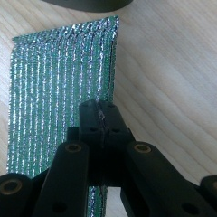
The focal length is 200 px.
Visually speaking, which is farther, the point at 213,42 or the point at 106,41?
the point at 213,42

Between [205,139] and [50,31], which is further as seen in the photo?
[205,139]

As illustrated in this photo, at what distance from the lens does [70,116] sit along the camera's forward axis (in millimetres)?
147

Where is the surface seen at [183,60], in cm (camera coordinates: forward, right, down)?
(16.1, 5.6, -3.7)

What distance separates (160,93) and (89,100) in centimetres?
6.2

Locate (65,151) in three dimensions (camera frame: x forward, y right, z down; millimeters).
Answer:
(70, -16, 16)

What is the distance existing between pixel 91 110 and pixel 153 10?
10.0 cm

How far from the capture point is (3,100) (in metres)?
0.156

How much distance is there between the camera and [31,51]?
151 mm

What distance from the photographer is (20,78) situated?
6.04 inches

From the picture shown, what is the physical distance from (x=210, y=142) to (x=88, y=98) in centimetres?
10.4

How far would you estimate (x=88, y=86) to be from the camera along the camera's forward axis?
138 millimetres

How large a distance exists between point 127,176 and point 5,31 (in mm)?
148

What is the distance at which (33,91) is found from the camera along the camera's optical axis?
0.154 meters

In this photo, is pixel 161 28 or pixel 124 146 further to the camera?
pixel 161 28

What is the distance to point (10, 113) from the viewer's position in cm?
15.6

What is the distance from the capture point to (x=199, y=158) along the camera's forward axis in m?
0.170

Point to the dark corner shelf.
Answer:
[88,3]
